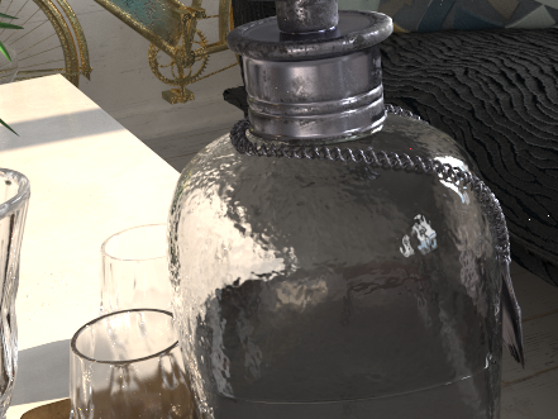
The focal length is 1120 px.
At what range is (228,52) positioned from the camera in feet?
10.5

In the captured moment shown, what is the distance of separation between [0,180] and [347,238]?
0.17m

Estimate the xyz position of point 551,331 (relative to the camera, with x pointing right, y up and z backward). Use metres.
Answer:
(0.44, -0.19, -1.89)

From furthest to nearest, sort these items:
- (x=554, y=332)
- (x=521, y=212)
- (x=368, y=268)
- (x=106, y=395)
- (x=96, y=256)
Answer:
1. (x=554, y=332)
2. (x=521, y=212)
3. (x=96, y=256)
4. (x=106, y=395)
5. (x=368, y=268)

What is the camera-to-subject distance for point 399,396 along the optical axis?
0.46m

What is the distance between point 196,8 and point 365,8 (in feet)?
2.00

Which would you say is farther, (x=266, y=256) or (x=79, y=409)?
(x=79, y=409)

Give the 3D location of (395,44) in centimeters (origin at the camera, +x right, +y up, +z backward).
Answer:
(22, 32, -216)

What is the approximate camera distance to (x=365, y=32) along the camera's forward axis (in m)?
0.45

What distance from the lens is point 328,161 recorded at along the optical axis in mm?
458

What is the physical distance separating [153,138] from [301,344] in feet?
8.99

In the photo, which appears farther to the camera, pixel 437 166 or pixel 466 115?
pixel 466 115

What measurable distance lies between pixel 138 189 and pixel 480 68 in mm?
920

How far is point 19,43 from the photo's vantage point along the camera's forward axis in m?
2.95

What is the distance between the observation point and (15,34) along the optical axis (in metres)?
2.94

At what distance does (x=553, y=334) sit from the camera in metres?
1.88

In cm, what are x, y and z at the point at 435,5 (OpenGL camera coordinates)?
(30, 39, -215)

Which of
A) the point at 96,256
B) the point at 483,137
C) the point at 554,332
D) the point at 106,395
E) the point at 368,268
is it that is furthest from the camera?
the point at 554,332

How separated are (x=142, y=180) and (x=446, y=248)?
2.52 feet

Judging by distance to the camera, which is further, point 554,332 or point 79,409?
point 554,332

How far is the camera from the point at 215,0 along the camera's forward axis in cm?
313

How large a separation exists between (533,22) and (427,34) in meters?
0.20

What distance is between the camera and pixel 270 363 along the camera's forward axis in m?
0.45
